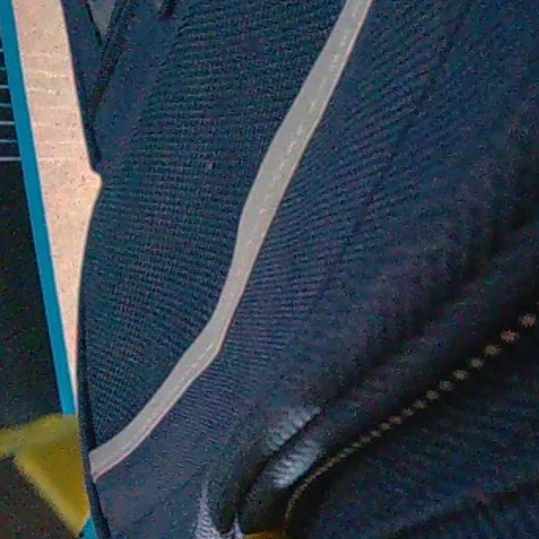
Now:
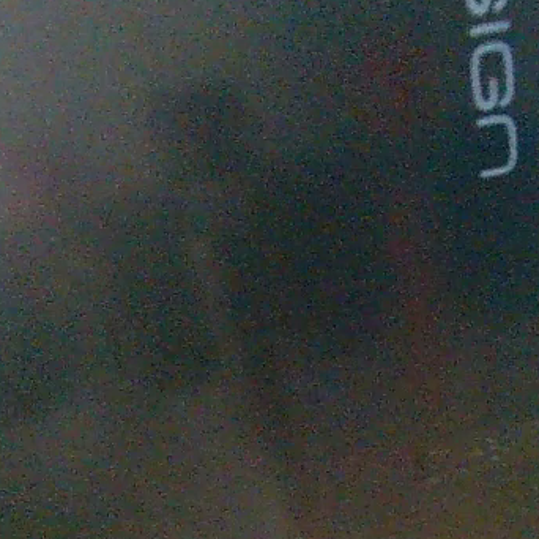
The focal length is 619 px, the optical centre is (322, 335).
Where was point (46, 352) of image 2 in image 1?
out of view
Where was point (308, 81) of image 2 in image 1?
out of view
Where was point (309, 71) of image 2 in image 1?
out of view
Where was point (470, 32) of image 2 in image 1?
out of view
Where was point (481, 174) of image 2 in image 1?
out of view
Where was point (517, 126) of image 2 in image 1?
out of view
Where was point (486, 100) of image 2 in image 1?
out of view
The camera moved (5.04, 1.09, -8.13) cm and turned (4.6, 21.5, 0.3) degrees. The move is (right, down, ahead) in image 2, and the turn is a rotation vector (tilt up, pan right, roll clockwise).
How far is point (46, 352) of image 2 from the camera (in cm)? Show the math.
In image 1: out of view, so can't triangulate
Estimated depth ≈ 5.2 cm
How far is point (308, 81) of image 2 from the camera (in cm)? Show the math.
In image 1: out of view, so can't triangulate
Estimated depth ≈ 4.8 cm
